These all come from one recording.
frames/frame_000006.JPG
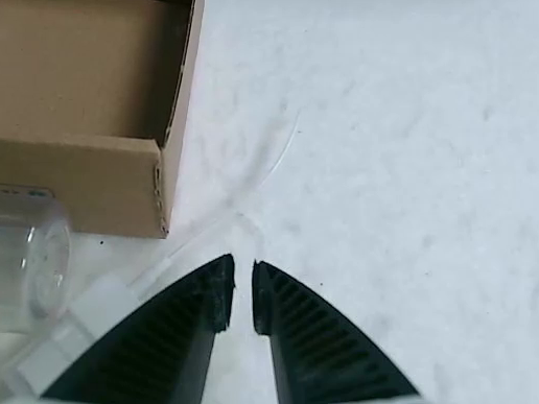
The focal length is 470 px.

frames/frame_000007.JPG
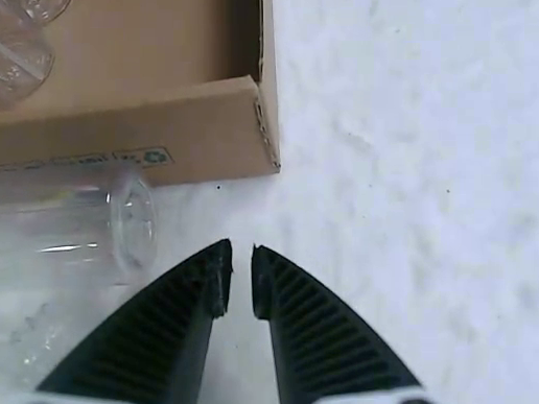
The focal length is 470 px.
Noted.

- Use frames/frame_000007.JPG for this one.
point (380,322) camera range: 6.0 in
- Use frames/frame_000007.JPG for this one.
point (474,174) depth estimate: 6.7 in
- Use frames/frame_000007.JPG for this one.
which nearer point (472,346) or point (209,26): Point (472,346)
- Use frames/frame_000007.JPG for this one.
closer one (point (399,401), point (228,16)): Point (399,401)
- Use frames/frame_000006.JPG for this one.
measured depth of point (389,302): 7.1 in
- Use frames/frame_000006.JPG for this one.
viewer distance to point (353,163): 8.5 in
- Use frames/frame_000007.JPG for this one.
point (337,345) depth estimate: 3.9 in
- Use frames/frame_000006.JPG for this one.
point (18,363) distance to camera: 5.6 in
